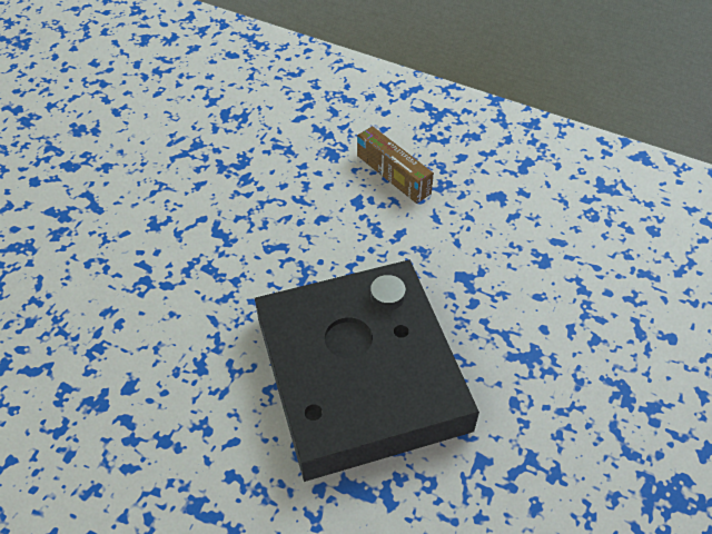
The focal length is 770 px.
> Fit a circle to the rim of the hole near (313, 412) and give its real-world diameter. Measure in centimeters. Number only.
1
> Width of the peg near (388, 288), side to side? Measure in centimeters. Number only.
2
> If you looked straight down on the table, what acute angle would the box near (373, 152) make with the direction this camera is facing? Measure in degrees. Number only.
41
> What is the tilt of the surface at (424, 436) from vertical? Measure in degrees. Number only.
0
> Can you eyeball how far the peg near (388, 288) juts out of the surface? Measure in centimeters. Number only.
1
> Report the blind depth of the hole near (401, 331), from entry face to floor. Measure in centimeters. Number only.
1
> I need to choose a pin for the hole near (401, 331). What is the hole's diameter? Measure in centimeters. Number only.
1
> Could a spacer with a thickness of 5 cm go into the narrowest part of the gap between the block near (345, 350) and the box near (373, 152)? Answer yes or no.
Yes
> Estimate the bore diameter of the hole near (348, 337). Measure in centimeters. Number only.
3
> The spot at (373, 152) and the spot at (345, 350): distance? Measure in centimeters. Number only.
19
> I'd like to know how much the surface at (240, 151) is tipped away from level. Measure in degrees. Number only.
0
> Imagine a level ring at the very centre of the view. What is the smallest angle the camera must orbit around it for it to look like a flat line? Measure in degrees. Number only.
52
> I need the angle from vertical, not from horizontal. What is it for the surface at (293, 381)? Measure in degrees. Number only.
90
